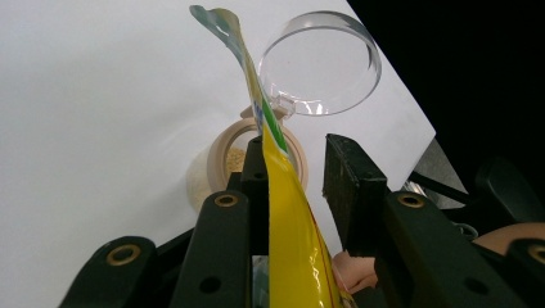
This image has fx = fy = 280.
### Guess how far pixel (138, 39) is from the lens. Reply in plain English.
The picture puts pixel (138, 39) at a depth of 28 cm.

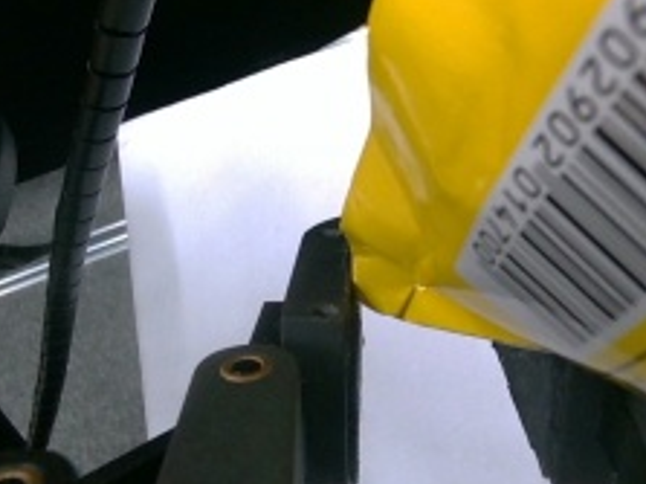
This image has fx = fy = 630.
### Guess how far pixel (10, 357) is from the lens. Reply in plain English.
The picture puts pixel (10, 357) at a depth of 112 cm.

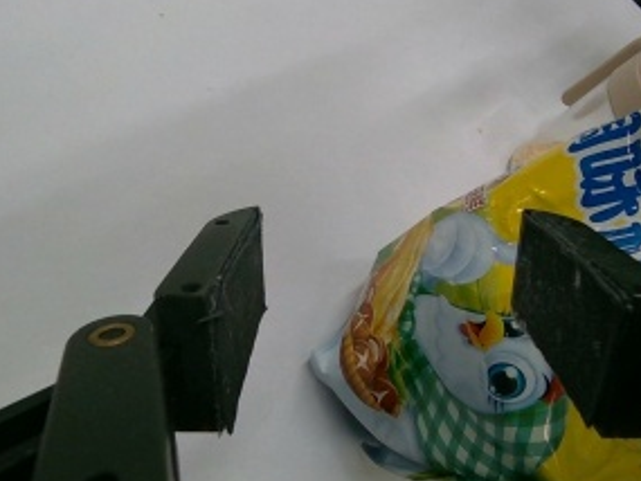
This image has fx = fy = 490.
### Guess how far pixel (477, 248) is from the lens. Reply in plain English.
The picture puts pixel (477, 248) at a depth of 15 cm.

